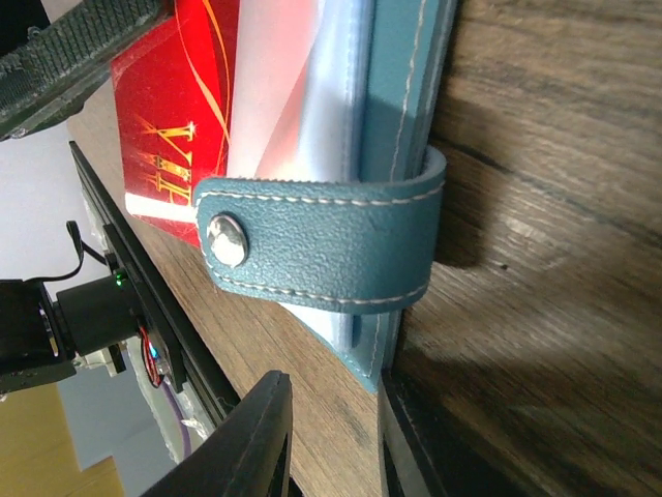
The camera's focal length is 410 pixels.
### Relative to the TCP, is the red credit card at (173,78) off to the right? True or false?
False.

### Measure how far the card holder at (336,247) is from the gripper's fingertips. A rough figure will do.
5 cm.

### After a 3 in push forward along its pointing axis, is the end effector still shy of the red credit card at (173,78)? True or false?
False.

